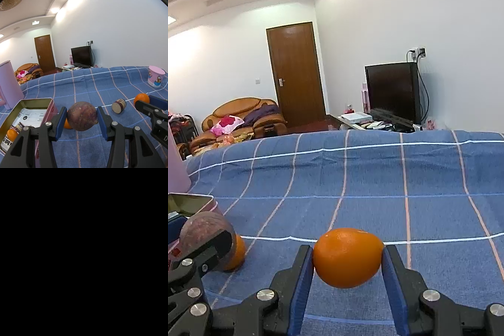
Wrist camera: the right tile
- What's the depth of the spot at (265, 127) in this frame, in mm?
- ~3147 millimetres
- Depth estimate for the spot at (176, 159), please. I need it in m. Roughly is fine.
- ~0.42 metres
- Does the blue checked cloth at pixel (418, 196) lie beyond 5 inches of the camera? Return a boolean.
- True
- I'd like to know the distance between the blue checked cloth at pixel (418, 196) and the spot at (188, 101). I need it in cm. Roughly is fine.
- ~449 centimetres
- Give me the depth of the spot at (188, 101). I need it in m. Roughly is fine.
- ~3.51 metres
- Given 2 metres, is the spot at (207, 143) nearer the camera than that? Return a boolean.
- False
